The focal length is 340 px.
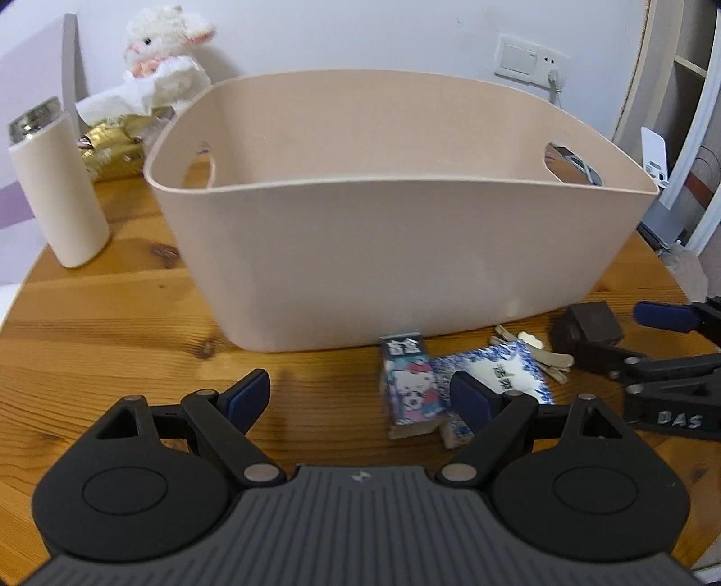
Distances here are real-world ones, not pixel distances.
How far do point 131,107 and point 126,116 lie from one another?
15 mm

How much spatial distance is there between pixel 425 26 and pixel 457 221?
54.3 cm

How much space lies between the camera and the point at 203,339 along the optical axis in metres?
0.198

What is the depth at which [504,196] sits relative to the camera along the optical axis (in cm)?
11.5

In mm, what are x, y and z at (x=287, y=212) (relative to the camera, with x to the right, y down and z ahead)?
(-24, -27, 107)

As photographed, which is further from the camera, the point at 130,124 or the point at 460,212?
the point at 130,124

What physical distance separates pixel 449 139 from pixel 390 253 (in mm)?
231

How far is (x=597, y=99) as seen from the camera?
0.538 meters

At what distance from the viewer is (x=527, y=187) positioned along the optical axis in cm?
11.2

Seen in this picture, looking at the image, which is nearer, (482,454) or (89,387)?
(482,454)

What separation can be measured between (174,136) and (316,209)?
0.356 feet

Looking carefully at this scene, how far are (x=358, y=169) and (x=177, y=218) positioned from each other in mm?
232

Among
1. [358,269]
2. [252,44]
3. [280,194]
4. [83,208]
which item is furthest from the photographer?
[252,44]

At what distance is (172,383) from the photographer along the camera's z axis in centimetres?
17.5

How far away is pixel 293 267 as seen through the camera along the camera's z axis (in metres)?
0.129

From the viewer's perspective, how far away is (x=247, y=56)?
44.2 cm

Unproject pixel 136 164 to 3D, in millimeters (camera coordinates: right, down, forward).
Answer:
(-282, -164, 330)

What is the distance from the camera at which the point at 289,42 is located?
1.432 ft

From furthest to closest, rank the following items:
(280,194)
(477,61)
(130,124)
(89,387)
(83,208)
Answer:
(477,61), (130,124), (83,208), (89,387), (280,194)

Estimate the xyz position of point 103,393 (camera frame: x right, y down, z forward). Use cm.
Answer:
(-16.6, 6.4, 16.2)

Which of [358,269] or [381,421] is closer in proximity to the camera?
[358,269]

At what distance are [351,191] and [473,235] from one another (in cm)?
5.6

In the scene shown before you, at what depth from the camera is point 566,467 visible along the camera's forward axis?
0.054 metres
